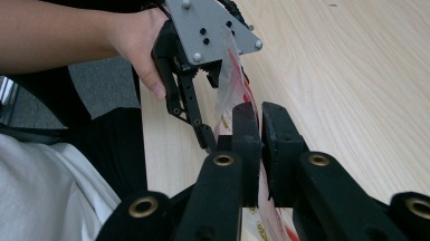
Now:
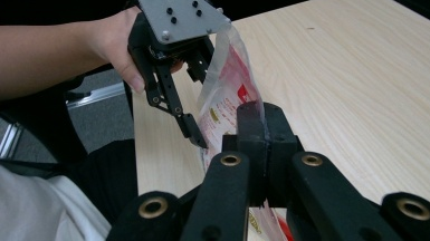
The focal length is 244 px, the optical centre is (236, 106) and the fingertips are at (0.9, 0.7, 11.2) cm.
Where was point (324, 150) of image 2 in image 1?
[333, 147]
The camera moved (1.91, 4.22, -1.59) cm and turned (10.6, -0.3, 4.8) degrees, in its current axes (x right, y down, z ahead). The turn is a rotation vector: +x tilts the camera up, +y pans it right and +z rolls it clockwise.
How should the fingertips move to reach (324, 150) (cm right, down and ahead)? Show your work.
Match in image 1: (333, 147)
Lens distortion: small
Without the rotation = (333, 147) rotated by (-10.6, 0.3, -4.8) degrees = (344, 187)
Disparity in y = 187 - 150 = 37 px
Pixels from centre = 187 - 106 = 81 px
Depth = (focal length * move down - pixels from centre * move ahead) / disparity = (244 * 4.22 - 81 * (-1.59)) / 37 = (1029.68 - (-128.79)) / 37 = 1158.47 / 37 = 31.3 cm
Right of the camera = (x - centre x) * depth / focal length = (324 - 236) * 31.3 / 244 = 11.3 cm
Down from the camera = (y - centre y) * depth / focal length = (150 - 106) * 31.3 / 244 = 5.6 cm
From the fingertips = (right, down, depth) - fingertips = (11.3, 5.6, 31.3) - (0.9, 0.7, 11.2) = (10.4, 4.9, 20.1) cm
Between the fingers? no
